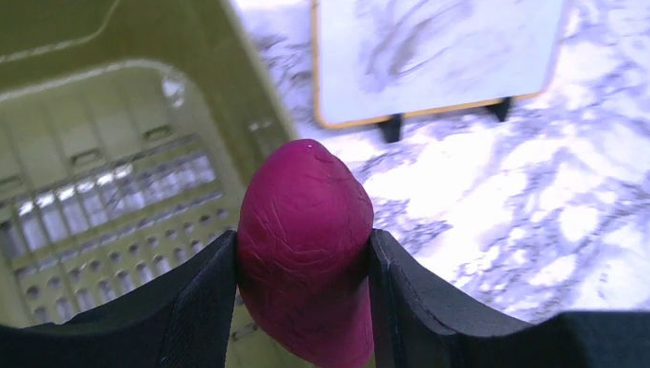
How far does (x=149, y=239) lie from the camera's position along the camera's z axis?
350 mm

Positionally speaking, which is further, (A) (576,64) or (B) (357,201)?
(A) (576,64)

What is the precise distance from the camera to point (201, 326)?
92 millimetres

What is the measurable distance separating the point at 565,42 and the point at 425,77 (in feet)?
0.939

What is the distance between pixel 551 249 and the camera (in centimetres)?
47.0

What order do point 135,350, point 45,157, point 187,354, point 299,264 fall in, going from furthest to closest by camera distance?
point 45,157 > point 299,264 > point 187,354 > point 135,350

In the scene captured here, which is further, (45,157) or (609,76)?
(609,76)

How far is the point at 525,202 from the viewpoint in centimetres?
47.8

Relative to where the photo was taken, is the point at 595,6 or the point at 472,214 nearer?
the point at 472,214

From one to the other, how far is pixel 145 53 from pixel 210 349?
1.161 ft

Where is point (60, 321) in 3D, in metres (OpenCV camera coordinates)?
(-0.208, 0.108, 0.318)

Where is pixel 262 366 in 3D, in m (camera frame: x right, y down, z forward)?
(-0.053, 0.154, 0.342)

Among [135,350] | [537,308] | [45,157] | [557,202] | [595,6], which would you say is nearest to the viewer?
[135,350]

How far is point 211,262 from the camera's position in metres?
0.107

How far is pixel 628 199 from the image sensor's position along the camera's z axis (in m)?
0.519

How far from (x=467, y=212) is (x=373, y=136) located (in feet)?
0.441

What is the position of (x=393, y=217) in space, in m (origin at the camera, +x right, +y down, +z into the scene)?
(0.072, 0.035, 0.433)

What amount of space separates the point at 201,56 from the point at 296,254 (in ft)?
0.896

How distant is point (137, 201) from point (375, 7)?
0.274 m

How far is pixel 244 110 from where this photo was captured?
1.014 feet

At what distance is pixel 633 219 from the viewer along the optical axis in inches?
20.16

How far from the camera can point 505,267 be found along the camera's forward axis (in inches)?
17.69

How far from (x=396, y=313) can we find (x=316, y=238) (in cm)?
4.3
